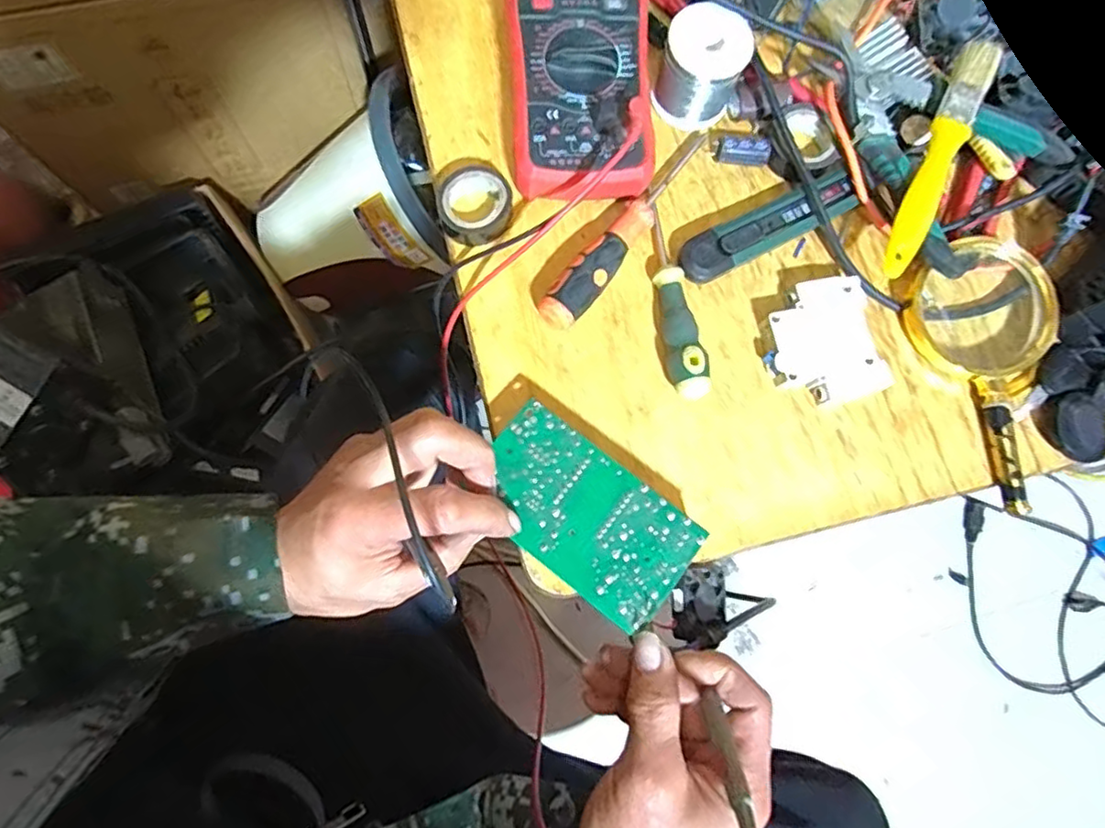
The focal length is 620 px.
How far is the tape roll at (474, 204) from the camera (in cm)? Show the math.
Edge pixels: (474, 162), (474, 247)
Actual span parallel to the image plane: about 5.4 cm
Span in the image = 247 - 162 = 85 px
Distance = focal length * actual span / span in the image = 620 * 5.4 / 85 = 39.4 cm
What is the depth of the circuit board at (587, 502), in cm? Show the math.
Edge pixels: (492, 444), (676, 586)
Actual span parallel to the image plane: about 12.7 cm
Span in the image = sqrt((676 - 492)^2 + (586 - 444)^2) = 232 px
Distance = focal length * actual span / span in the image = 620 * 12.7 / 232 = 33.9 cm
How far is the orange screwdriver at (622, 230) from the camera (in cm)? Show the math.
Edge pixels: (707, 132), (547, 322)
Actual span parallel to the image plane: about 15.8 cm
Span in the image = sqrt((707 - 547)^2 + (322 - 132)^2) = 248 px
Distance = focal length * actual span / span in the image = 620 * 15.8 / 248 = 39.5 cm
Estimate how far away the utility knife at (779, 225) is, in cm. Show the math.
Edge pixels: (682, 270), (852, 185)
Actual span parallel to the image plane: about 12.4 cm
Span in the image = sqrt((852 - 682)^2 + (270 - 185)^2) = 190 px
Distance = focal length * actual span / span in the image = 620 * 12.4 / 190 = 40.5 cm
